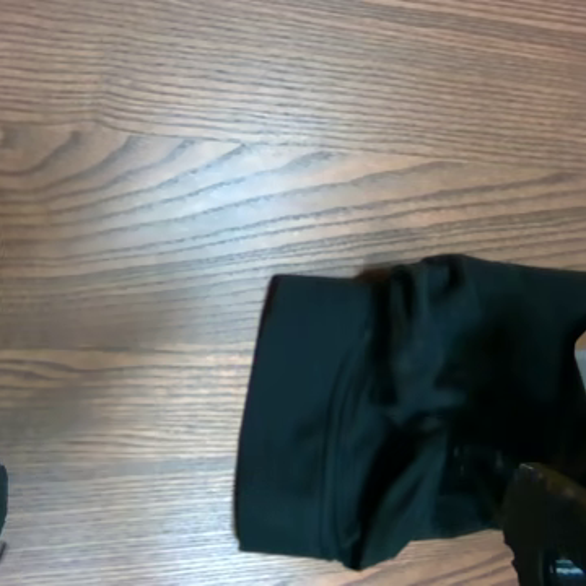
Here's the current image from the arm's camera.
Q1. To push the fabric at x=414, y=376 aside, should the gripper travel along the right or left part of the frame?
A1. Right

Q2. Which edge of the photo, right or left, is the fabric at x=414, y=376 farther from?
A2. Left

